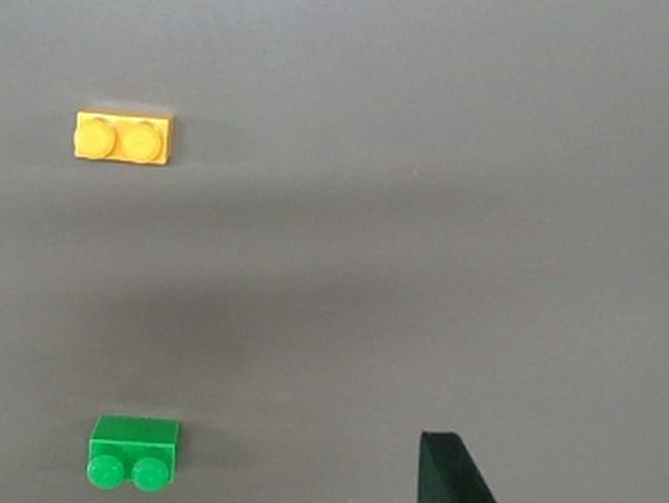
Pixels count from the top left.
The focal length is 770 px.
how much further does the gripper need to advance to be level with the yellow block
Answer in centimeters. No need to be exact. 36 cm
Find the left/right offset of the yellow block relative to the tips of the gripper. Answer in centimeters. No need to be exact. 8 cm to the left
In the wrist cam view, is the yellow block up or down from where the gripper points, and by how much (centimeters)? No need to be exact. 4 cm up
